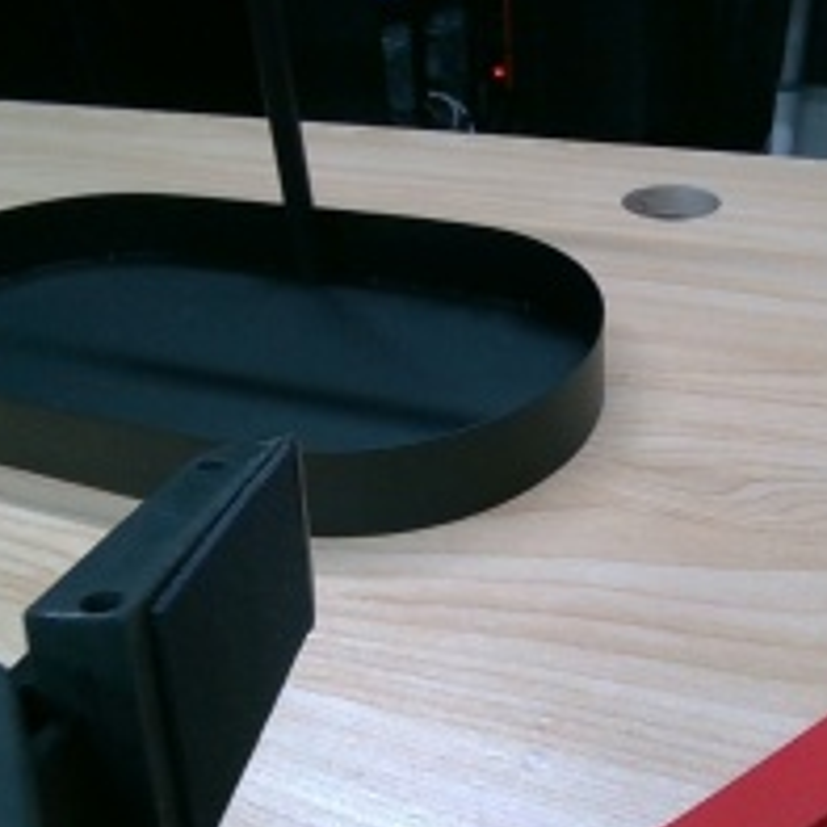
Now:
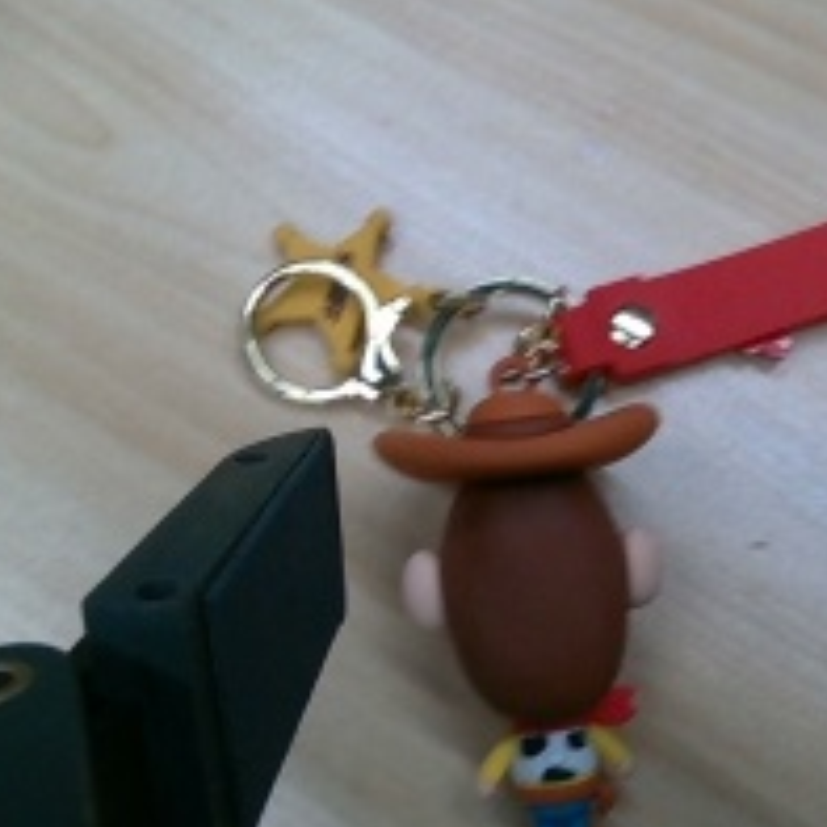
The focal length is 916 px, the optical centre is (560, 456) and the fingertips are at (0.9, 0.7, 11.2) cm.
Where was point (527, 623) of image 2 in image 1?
out of view
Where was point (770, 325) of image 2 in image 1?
out of view
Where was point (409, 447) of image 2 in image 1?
out of view
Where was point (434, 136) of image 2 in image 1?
[401, 777]
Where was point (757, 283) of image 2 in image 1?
out of view
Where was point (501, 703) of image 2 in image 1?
out of view
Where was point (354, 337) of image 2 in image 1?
out of view
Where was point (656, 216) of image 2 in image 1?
[605, 801]
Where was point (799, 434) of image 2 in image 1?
out of view
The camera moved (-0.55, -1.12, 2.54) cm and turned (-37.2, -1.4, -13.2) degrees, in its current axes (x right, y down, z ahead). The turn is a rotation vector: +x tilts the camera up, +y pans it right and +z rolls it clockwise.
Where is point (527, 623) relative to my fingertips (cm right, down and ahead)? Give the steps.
Match in image 1: out of view, so can't triangulate
Estimated depth ≈ 12.1 cm
Right of the camera = (x - centre x) * depth / focal length = (527 - 560) * 12.1 / 916 = -0.4 cm
Down from the camera = (y - centre y) * depth / focal length = (623 - 456) * 12.1 / 916 = 2.2 cm
From the fingertips = (right, down, depth) - fingertips = (-0.4, 2.2, 12.1) - (0.9, 0.7, 11.2) = (-1.3, 1.5, 0.9) cm
Between the fingers? maybe
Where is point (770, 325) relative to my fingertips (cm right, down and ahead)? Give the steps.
Match in image 1: out of view, so can't triangulate
Estimated depth ≈ 15.4 cm
Right of the camera = (x - centre x) * depth / focal length = (770 - 560) * 15.4 / 916 = 3.5 cm
Down from the camera = (y - centre y) * depth / focal length = (325 - 456) * 15.4 / 916 = -2.2 cm
From the fingertips = (right, down, depth) - fingertips = (3.5, -2.2, 15.4) - (0.9, 0.7, 11.2) = (2.6, -2.9, 4.2) cm
Between the fingers? no
